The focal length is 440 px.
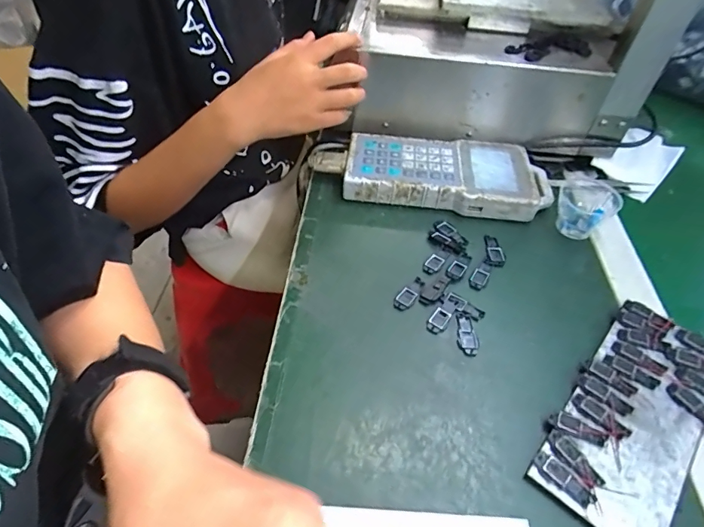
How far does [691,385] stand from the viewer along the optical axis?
338 mm

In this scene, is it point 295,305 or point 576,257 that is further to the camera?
point 576,257

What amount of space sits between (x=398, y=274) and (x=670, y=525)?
0.840 ft

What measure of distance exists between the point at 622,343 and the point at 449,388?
15.0cm

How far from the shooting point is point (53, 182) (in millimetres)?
254

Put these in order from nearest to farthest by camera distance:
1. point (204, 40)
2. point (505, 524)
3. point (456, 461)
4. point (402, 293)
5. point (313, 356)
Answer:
1. point (505, 524)
2. point (456, 461)
3. point (313, 356)
4. point (402, 293)
5. point (204, 40)

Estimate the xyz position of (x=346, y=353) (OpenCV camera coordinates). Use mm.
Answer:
(-5, 72, 355)

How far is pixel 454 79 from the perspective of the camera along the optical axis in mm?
486

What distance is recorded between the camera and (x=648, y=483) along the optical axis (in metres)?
0.29

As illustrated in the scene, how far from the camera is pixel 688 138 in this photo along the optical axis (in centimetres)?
69.9

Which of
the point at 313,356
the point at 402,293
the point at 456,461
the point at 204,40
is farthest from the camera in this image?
the point at 204,40

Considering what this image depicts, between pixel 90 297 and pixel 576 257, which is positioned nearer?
pixel 90 297

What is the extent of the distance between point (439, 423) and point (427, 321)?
8.9 centimetres

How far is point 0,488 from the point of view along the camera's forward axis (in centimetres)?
17.7

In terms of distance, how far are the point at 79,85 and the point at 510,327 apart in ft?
1.56

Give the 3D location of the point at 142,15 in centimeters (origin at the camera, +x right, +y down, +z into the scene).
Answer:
(-20.9, -24.7, 44.1)

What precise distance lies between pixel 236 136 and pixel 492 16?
314 millimetres

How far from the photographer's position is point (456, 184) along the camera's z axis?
46.1 centimetres

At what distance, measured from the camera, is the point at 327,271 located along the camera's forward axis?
0.41 meters

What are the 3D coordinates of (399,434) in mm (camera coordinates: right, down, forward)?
(33, 120, 313)

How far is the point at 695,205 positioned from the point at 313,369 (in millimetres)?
505

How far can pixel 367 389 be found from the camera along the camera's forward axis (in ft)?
1.10

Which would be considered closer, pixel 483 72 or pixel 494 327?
pixel 494 327
